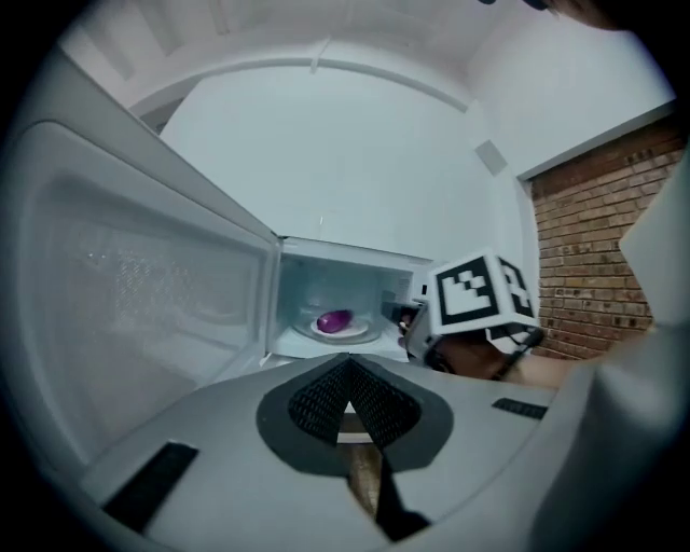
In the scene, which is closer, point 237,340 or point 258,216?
point 237,340

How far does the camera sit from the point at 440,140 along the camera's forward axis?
0.74 metres

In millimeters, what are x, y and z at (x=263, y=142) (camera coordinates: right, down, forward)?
(-399, -638, 616)

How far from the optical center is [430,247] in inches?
27.15

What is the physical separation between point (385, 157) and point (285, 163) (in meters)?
0.47

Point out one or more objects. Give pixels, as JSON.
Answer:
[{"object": "eggplant", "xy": [334, 319]}]

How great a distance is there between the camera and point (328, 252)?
0.30 meters

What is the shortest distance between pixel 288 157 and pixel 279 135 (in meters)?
0.17

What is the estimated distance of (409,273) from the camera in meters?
0.34

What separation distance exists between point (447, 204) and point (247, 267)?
0.90 meters

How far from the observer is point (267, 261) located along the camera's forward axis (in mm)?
268

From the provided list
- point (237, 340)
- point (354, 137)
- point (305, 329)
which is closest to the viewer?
point (237, 340)

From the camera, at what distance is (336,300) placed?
57.8 cm

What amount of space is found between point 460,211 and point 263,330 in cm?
98.5

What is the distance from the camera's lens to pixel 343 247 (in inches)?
12.20

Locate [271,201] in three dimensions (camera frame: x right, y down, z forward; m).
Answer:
(-0.313, -0.306, 0.617)

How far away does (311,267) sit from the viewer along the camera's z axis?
1.861ft
